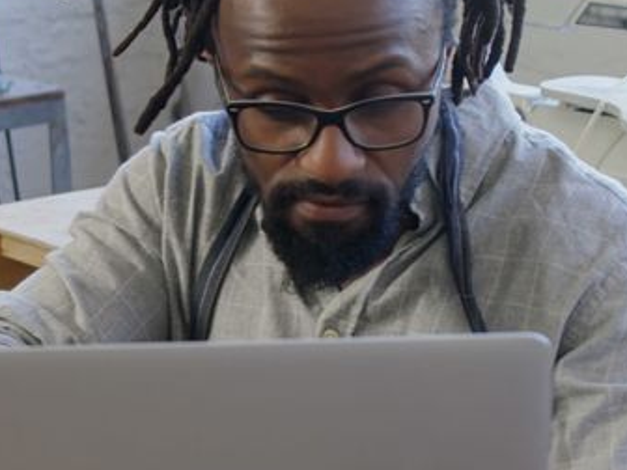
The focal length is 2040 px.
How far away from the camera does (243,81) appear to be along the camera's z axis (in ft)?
4.87

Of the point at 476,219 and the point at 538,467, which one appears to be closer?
the point at 538,467

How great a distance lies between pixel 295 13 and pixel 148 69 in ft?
10.3

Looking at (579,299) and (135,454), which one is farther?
(579,299)

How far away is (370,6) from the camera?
57.4 inches

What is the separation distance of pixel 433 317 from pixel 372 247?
0.08 meters

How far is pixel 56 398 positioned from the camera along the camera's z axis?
1000 mm

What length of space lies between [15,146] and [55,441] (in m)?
3.35

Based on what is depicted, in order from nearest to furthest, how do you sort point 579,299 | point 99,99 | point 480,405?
point 480,405 → point 579,299 → point 99,99

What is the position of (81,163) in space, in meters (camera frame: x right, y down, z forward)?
(-0.51, -0.16, 4.43)

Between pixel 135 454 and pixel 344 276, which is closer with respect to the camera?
pixel 135 454

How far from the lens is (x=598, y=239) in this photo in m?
1.52

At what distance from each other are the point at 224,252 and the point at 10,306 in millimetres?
189

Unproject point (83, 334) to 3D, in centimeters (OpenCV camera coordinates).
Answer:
(-19, 8, 170)

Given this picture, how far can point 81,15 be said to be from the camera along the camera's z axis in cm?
434

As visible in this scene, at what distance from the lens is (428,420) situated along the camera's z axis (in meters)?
1.00

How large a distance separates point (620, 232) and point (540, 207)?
0.21ft

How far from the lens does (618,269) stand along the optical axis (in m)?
1.50

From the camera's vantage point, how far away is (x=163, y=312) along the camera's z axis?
1738 mm

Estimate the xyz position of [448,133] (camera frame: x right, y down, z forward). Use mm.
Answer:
(103, -77, 1565)

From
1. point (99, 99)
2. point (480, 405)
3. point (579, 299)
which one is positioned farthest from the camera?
point (99, 99)

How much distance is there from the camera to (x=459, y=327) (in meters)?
1.56

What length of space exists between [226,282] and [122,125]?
262 centimetres
